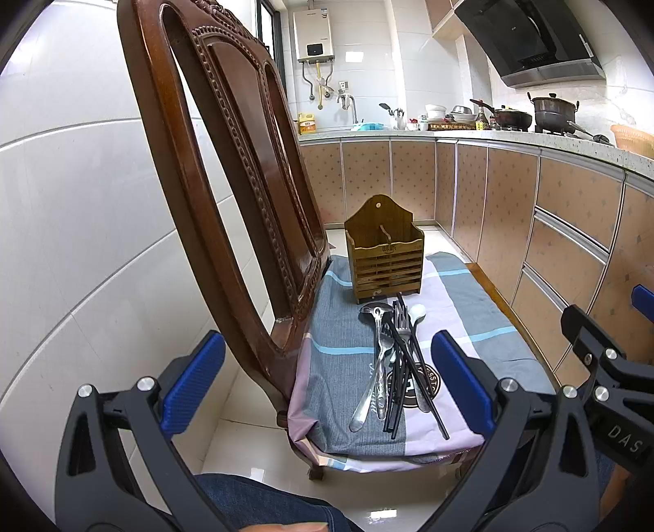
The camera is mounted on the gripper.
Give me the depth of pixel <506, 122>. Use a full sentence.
Pixel <506, 122> sits 100.8 cm from the camera.
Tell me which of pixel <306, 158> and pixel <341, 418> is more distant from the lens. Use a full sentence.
Measured from the camera, the farther of pixel <306, 158> and pixel <341, 418> is pixel <306, 158>.
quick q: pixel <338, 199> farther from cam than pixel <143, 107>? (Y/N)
Y
